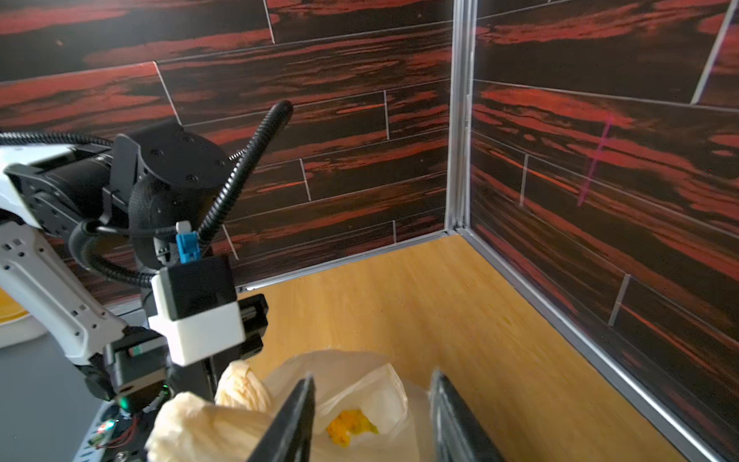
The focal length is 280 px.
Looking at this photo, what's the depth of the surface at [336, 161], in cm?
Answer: 72.8 cm
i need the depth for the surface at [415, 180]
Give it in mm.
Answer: 813 mm
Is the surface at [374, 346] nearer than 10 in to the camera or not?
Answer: no
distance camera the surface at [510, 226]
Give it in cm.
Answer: 67.7 cm
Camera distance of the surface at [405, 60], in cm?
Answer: 66.2 cm
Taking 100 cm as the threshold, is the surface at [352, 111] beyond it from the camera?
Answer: no
